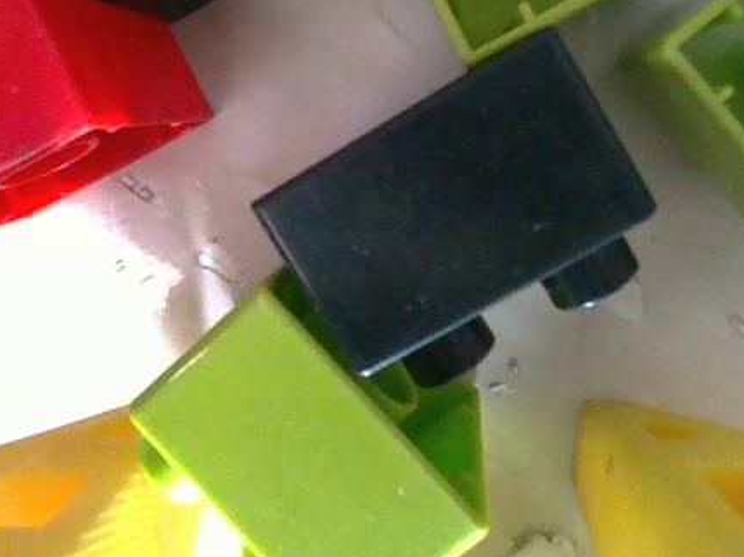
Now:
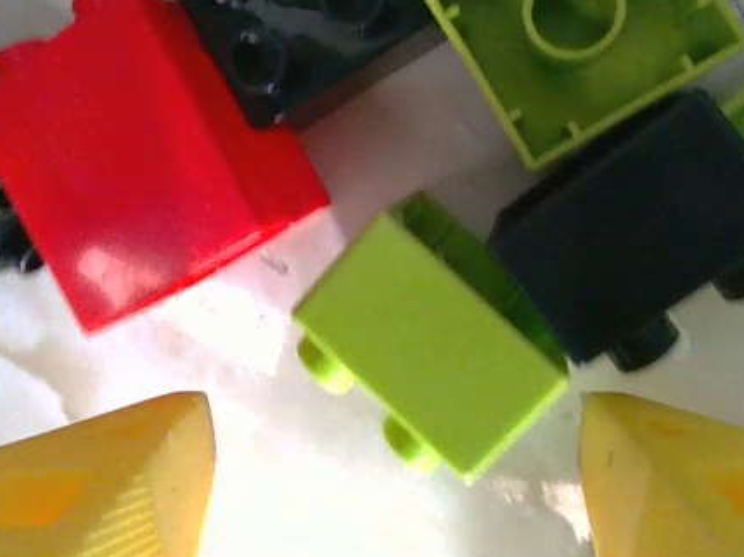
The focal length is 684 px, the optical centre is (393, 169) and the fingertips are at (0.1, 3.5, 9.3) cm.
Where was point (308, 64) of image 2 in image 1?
out of view
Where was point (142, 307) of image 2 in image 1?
out of view
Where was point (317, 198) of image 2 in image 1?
[194, 107]
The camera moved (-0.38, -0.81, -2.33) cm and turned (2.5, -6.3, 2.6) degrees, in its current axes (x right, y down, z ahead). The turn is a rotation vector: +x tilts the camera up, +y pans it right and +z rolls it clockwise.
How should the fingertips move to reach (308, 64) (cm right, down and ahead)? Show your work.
Match in image 1: out of view, so can't triangulate
Estimated depth ≈ 9.7 cm
Right of the camera = (x - centre x) × depth / focal length = (308 - 393) × 9.7 / 684 = -1.2 cm
Down from the camera = (y - centre y) × depth / focal length = (64 - 169) × 9.7 / 684 = -1.5 cm
From the fingertips = (right, down, depth) - fingertips = (-1.2, -1.5, 9.7) - (0.1, 3.5, 9.3) = (-1.3, -5.0, 0.4) cm
Between the fingers? no
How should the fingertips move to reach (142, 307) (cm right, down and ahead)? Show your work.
Match in image 1: out of view, so can't triangulate
Estimated depth ≈ 9.3 cm
Right of the camera = (x - centre x) × depth / focal length = (142 - 393) × 9.3 / 684 = -3.4 cm
Down from the camera = (y - centre y) × depth / focal length = (307 - 169) × 9.3 / 684 = 1.9 cm
From the fingertips = (right, down, depth) - fingertips = (-3.4, 1.9, 9.3) - (0.1, 3.5, 9.3) = (-3.5, -1.6, 0.0) cm
Between the fingers? maybe
